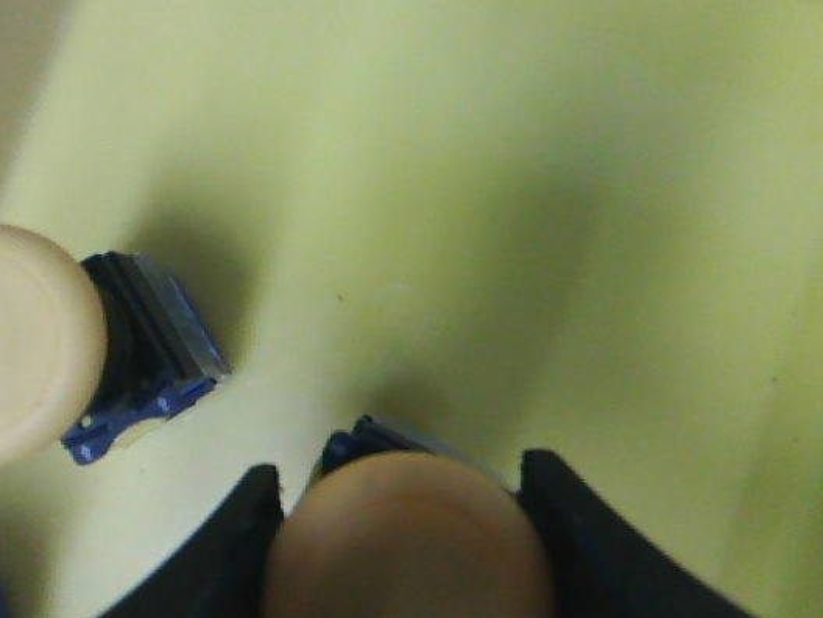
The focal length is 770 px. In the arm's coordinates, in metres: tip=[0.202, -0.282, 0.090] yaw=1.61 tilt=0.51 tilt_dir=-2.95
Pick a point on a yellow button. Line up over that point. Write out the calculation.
Yellow button: pixel (2, 316)
Going straight down, the gripper lands at: (414, 517)
Gap right in the picture ~ -0.066 m
Gap up in the picture ~ 0.034 m
Picture right, in the arm's axes = (cos(yaw), sin(yaw)) = (cos(1.61), sin(1.61)) = (-0.039, 0.999)
Picture up, in the arm's axes = (-sin(yaw), cos(yaw)) = (-0.999, -0.039)
Move = gap right * picture right + gap up * picture up = -0.066 * (-0.039, 0.999) + 0.034 * (-0.999, -0.039) = (-0.031, -0.067) m
New position = tip + move = (0.202, -0.282) + (-0.031, -0.067) = (0.171, -0.349) m
Distance to move = sqrt((-0.031)**2 + (-0.067)**2) = 0.074 m
Lined up before the move (within 0.02 m)? 0.074 >= 0.02, so no
